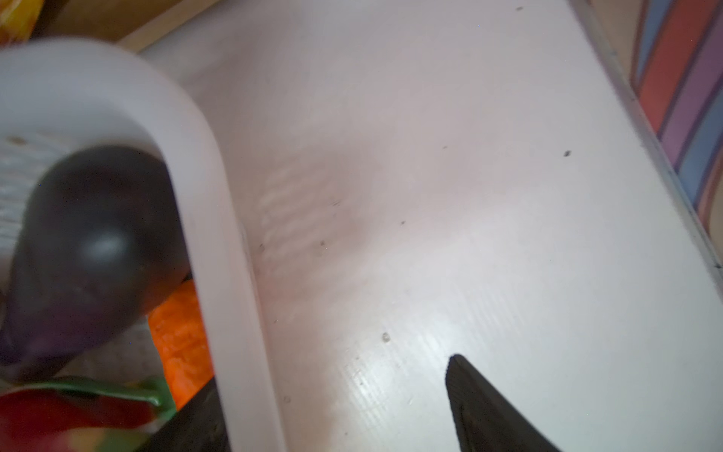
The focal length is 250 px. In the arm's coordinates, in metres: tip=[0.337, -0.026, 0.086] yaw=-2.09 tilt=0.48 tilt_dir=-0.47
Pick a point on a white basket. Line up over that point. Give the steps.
White basket: at (81, 96)
Going straight down, the gripper lands at: (347, 307)
Gap right in the image: about -0.066 m
Gap up in the image: about 0.082 m
Image right, in the arm's axes = (cos(yaw), sin(yaw)) = (cos(-2.09), sin(-2.09)) = (-0.496, -0.868)
Image up, in the arm's axes = (-sin(yaw), cos(yaw)) = (0.868, -0.496)
Move = gap right * image right + gap up * image up = -0.066 * (-0.496, -0.868) + 0.082 * (0.868, -0.496) = (0.104, 0.017) m
Target = tip + move = (0.337, -0.026) + (0.104, 0.017) = (0.441, -0.009) m
Length of the move = sqrt(0.104^2 + 0.017^2) = 0.105 m
Already lined up (within 0.02 m)? 0.105 >= 0.02, so no
